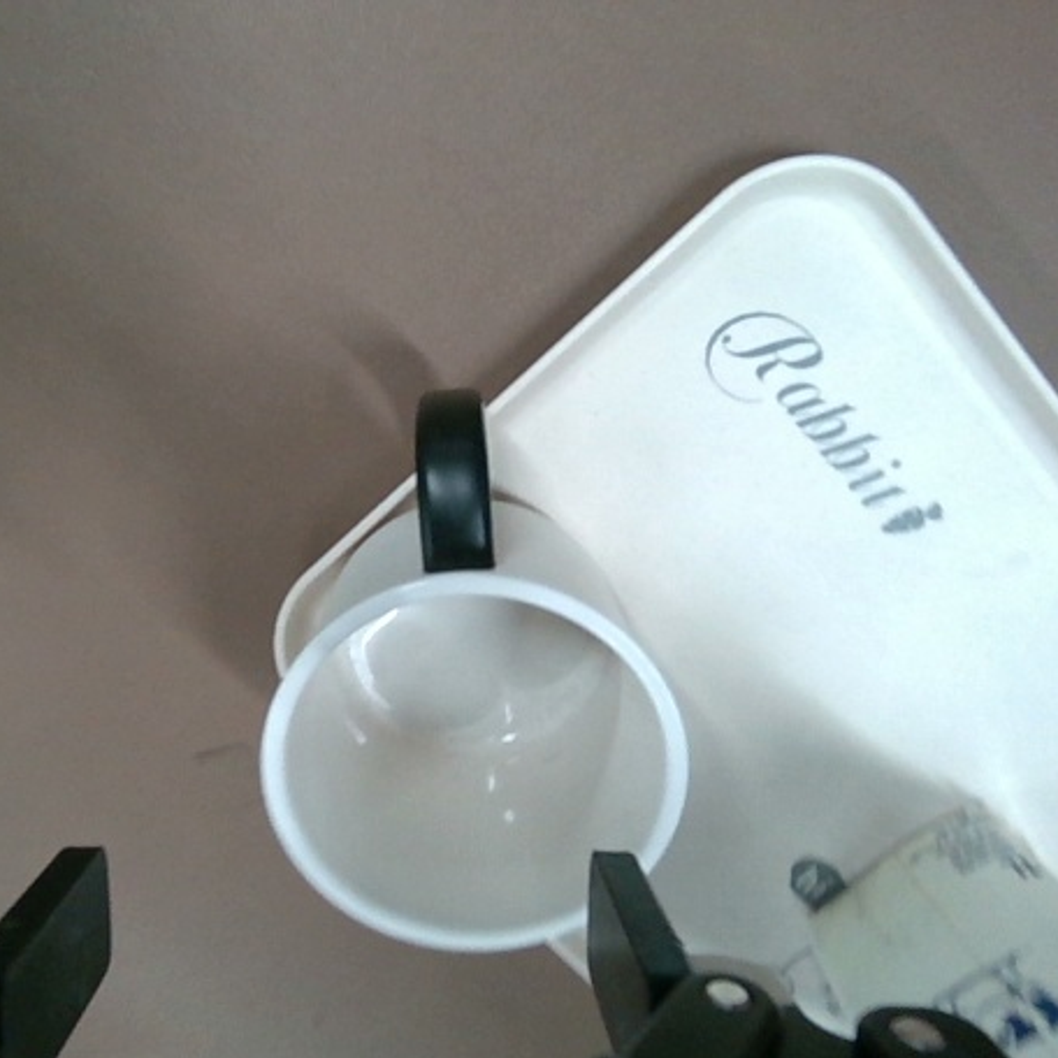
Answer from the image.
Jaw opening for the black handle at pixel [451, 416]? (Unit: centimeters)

1.5cm

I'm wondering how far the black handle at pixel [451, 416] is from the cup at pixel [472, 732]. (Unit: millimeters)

124mm

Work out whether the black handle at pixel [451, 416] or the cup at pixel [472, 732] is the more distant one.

The cup

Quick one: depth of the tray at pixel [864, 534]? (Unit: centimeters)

26.4cm

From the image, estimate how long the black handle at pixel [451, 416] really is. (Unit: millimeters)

40mm

